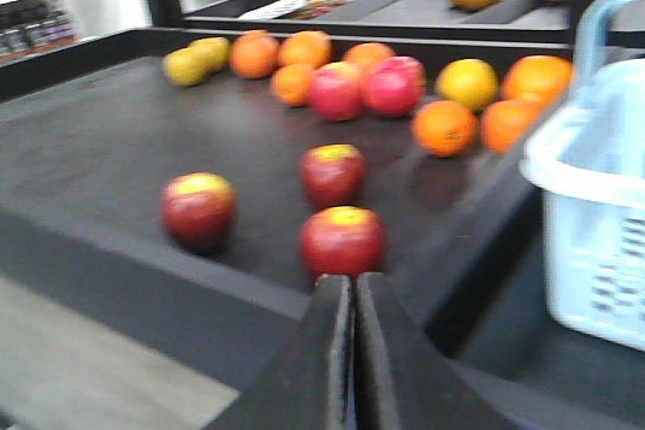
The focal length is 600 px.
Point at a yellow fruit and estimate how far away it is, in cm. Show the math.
Position in the image: (467, 81)
Edge pixels: (443, 69), (494, 94)
Span in the image = sqrt((494 - 443)^2 + (94 - 69)^2) = 57 px
True span ≈ 8.6 cm
Depth = focal length * true span / span in the image = 600 * 8.6 / 57 = 90.5 cm
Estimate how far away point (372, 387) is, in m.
0.088
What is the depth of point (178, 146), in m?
0.953
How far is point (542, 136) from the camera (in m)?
0.455
